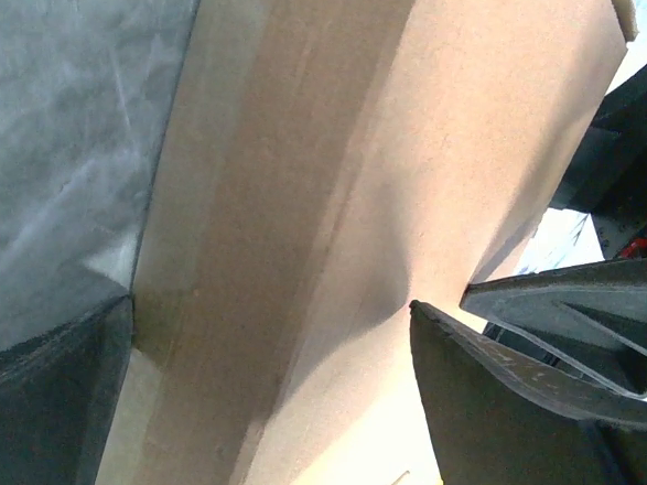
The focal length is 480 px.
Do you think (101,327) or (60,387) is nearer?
(60,387)

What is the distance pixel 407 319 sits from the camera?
0.563ft

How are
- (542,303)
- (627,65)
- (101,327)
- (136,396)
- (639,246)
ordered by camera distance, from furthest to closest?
(627,65) → (639,246) → (542,303) → (136,396) → (101,327)

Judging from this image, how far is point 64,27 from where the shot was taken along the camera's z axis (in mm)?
101

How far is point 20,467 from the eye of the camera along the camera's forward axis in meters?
0.082

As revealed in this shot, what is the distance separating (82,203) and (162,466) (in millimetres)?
85

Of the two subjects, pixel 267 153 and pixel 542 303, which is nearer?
pixel 267 153

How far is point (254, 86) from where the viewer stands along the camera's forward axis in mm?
115

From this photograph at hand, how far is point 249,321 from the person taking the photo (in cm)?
12.2

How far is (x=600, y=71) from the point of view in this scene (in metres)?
0.218

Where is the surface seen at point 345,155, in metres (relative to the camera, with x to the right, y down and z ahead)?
(0.005, -0.019, 0.106)

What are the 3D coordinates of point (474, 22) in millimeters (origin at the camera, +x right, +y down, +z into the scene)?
(36, -53, 118)

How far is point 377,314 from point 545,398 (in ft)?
0.247

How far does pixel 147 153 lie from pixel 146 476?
10.3 centimetres

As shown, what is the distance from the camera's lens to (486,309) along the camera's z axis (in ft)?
0.683

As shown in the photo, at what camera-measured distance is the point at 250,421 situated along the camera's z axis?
126mm

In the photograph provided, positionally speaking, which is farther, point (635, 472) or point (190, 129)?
point (190, 129)

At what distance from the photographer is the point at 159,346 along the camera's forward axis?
0.455 ft

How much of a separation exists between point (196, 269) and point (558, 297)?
143 mm

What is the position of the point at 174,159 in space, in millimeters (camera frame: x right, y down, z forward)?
(-41, -23, 129)

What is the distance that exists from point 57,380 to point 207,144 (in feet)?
0.218

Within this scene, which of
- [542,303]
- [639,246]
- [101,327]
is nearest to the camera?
[101,327]

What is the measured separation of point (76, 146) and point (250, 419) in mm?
84
